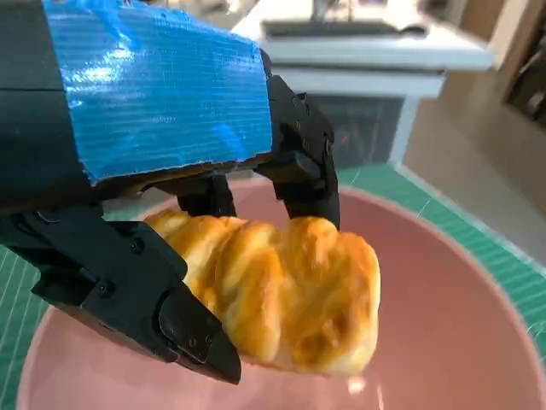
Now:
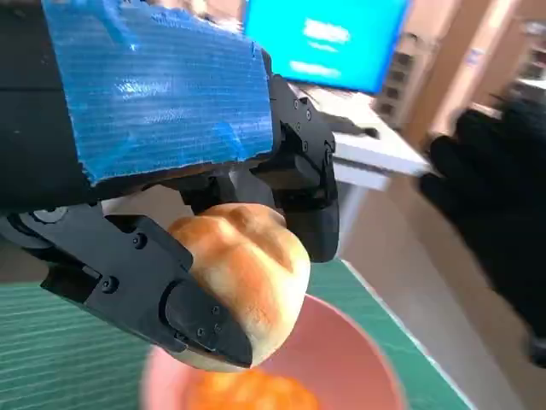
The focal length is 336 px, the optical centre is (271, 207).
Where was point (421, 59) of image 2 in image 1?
out of view
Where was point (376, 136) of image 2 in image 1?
[426, 32]
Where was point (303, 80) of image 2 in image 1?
out of view
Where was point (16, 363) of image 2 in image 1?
out of view
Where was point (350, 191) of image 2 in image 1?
[402, 108]
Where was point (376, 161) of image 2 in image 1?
[430, 60]
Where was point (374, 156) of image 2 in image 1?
[426, 55]
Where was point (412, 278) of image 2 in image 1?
[490, 204]
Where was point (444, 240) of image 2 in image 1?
[527, 157]
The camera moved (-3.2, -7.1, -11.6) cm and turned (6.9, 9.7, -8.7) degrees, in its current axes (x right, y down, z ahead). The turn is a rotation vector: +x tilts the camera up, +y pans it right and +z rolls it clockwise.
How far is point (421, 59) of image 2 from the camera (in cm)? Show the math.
Match in image 1: out of view, so can't triangulate
Estimated depth ≈ 372.0 cm
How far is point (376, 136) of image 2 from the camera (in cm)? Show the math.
Match in image 1: (426, 32)
Lens distortion: small
Without the rotation = (426, 32) rotated by (-6.9, -9.7, 8.7) degrees = (375, 108)
Parallax in y = 108 − 136 = -28 px
Pixels from centre = 108 − 207 = -99 px
Depth = (focal length × move down − pixels from centre × move ahead) / parallax = (336 × (-7.1) − (-99) × (-11.6)) / (-28) = (-2385.6 − 1148.4) / (-28) = -3534 / (-28) = 126.2 cm
